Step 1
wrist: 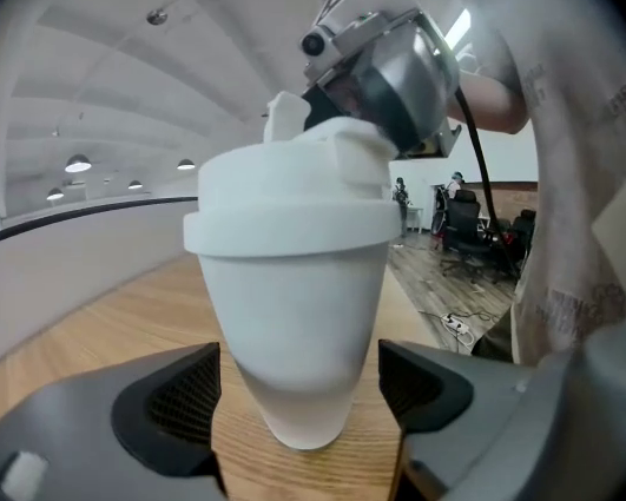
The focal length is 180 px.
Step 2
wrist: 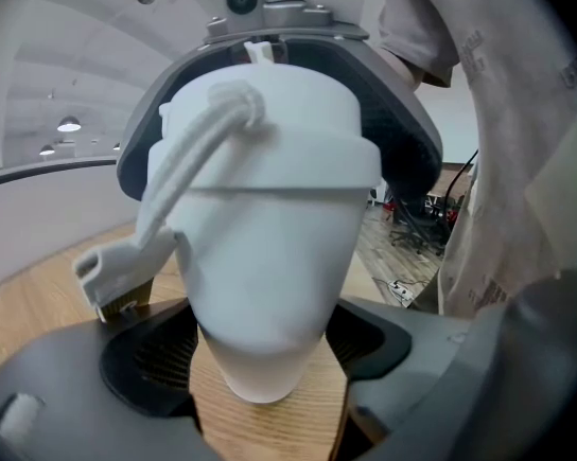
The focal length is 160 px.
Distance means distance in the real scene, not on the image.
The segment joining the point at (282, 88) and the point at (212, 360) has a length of 0.22 m.
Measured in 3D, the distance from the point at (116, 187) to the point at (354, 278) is 0.82 m.
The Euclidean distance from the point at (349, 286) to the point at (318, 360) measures 0.15 m.
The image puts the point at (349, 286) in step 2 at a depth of 0.27 m.
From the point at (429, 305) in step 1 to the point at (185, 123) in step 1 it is 6.81 m.
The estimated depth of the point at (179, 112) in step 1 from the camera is 3.28 m.
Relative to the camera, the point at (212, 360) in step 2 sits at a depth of 0.13 m.
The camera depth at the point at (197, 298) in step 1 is 0.34 m.
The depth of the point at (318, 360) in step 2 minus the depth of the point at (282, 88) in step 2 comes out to 0.10 m.
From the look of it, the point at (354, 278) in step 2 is 0.29 m from the camera.
